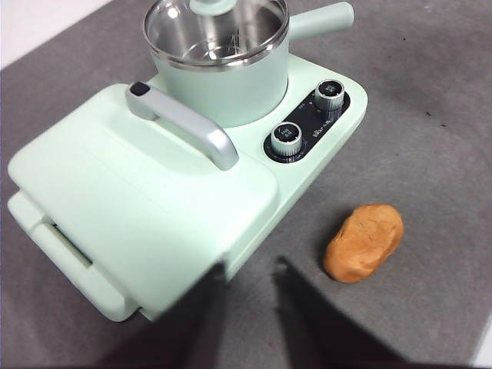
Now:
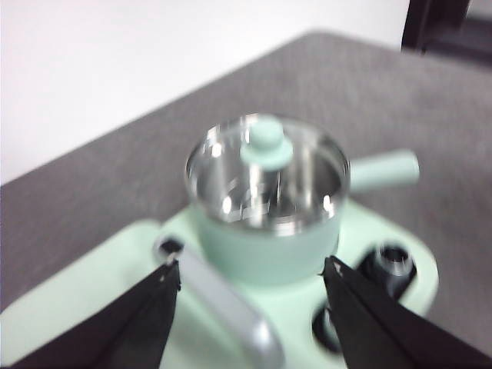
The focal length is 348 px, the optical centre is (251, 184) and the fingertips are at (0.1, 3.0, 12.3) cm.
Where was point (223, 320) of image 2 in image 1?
[188, 132]
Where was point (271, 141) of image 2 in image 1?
out of view
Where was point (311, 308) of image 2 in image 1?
[263, 135]
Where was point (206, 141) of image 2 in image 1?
[161, 1]
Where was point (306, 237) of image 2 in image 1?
[252, 67]
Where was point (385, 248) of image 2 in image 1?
[323, 85]
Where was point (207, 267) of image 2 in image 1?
[172, 99]
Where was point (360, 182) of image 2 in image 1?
[301, 29]
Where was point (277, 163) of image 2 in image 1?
[224, 6]
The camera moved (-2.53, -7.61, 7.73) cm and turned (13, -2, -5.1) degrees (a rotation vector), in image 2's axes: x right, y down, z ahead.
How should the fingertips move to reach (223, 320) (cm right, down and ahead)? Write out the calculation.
Match in image 1: (188, 132)
Lens distortion: small
Corrected for the turn = (188, 132) rotated by (-13, 2, 5.1) degrees = (202, 207)
Shift in y = 207 - 320 = -113 px
Pixels from centre = 207 - 184 = 23 px
Depth = (focal length × move down - pixels from centre × move ahead) / shift = (348 × (-7.61) - 23 × 7.73) / (-113) = (-2648.28 - 177.79) / (-113) = -2826.07 / (-113) = 25.0 cm
Right of the camera = (x - centre x) × depth / focal length = (223 - 251) × 25.0 / 348 = -2.0 cm
Down from the camera = (y - centre y) × depth / focal length = (320 - 184) × 25.0 / 348 = 9.8 cm
Offset = (right, down, depth) - fingertips = (-2.0, 9.8, 25.0) - (0.1, 3.0, 12.3) = (-2.1, 6.8, 12.7) cm
If I closed now, would that point be between the fingertips? no
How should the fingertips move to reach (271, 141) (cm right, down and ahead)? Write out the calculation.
Match in image 1: out of view, so can't triangulate
Depth ≈ 31.1 cm
Right of the camera = (x - centre x) × depth / focal length = (271 - 251) × 31.1 / 348 = 1.8 cm
Down from the camera = (y - centre y) × depth / focal length = (141 - 184) × 31.1 / 348 = -3.8 cm
Offset = (right, down, depth) - fingertips = (1.8, -3.8, 31.1) - (0.1, 3.0, 12.3) = (1.7, -6.8, 18.8) cm
If I closed now, would that point be between the fingertips? no
